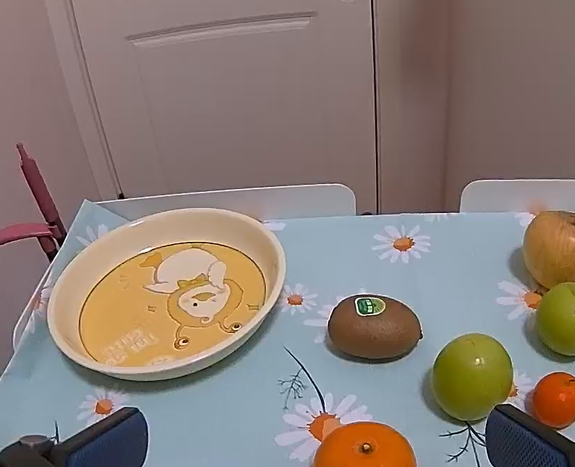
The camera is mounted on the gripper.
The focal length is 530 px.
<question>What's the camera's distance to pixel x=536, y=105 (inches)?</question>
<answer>roughly 27.7 in</answer>
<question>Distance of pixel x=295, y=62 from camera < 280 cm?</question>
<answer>yes</answer>
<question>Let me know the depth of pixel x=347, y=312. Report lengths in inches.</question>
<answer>roughly 14.2 in</answer>
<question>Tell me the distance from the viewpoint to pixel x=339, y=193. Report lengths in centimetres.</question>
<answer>roughly 50.0 cm</answer>
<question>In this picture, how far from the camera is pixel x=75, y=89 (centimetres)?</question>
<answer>roughly 133.9 cm</answer>
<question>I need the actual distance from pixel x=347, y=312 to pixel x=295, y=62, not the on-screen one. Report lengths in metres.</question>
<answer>roughly 1.052 m</answer>
